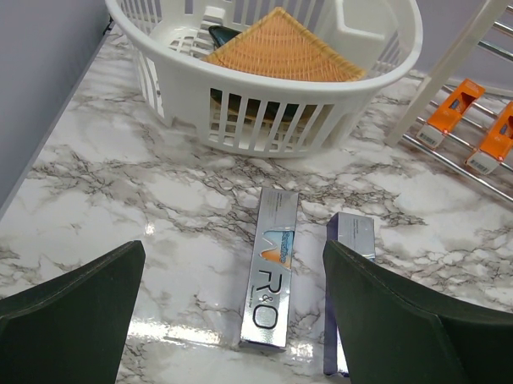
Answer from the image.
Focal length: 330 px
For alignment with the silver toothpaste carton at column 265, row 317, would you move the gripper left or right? Right.
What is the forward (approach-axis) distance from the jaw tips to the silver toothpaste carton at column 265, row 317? 4.9 cm.
